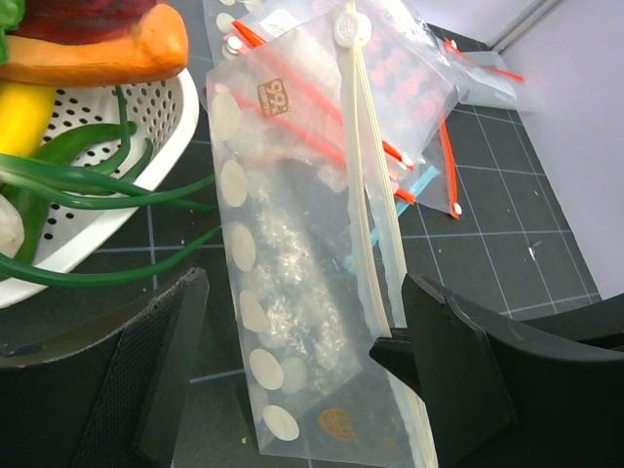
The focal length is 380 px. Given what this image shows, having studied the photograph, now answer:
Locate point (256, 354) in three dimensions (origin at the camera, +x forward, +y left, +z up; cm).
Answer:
(25.2, 3.7, -7.8)

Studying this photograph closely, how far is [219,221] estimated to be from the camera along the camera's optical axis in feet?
1.136

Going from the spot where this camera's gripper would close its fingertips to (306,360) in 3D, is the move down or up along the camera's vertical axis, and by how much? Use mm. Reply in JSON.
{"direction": "down", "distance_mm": 56}

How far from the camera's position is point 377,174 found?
173mm

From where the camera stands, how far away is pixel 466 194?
53.9cm

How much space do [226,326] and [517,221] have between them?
18.53 inches

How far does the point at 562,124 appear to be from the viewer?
70.1 centimetres

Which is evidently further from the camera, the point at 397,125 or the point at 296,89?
the point at 397,125

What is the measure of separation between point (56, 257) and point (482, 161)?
57.4 centimetres

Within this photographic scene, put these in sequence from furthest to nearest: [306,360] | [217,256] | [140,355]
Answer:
1. [217,256]
2. [306,360]
3. [140,355]

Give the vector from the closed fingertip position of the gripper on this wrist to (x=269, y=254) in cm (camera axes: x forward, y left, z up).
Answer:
(8.0, 2.3, 0.7)

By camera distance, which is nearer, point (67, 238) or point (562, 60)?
point (67, 238)

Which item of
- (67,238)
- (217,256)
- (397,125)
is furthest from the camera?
(397,125)

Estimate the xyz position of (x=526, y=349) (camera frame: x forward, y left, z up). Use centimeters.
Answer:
(7.2, -4.1, -2.1)

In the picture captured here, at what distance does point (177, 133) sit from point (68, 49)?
0.268 feet

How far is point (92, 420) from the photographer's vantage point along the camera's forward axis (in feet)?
0.232

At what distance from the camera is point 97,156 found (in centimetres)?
31.0

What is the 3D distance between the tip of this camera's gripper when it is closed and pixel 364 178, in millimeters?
59

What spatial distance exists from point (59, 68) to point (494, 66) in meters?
0.757

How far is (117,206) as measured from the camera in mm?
197

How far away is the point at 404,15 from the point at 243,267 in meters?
0.533

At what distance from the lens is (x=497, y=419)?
0.075 m

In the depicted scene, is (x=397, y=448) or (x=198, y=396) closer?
(x=397, y=448)

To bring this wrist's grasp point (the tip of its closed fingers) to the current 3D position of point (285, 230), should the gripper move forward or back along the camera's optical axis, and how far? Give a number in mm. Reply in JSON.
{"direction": "forward", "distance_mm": 71}

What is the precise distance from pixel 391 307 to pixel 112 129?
0.875 feet

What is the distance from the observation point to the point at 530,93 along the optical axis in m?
0.751

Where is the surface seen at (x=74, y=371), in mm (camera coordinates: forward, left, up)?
(65, 41, -23)
